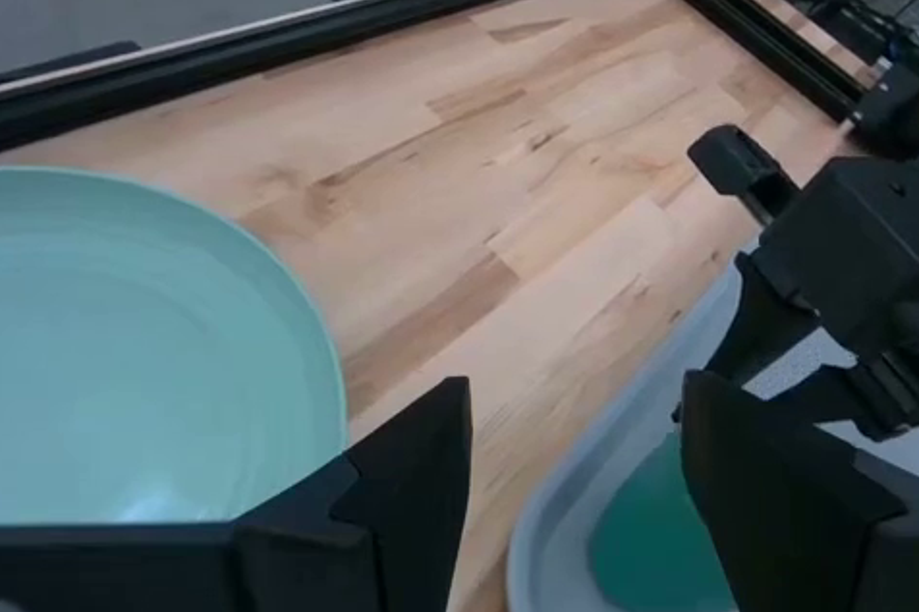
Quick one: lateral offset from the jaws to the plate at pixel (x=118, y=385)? Left by 19.2 cm.
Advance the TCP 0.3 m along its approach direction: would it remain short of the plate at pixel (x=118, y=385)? No.
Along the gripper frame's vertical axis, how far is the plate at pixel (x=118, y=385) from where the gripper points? Down by 8.0 cm.
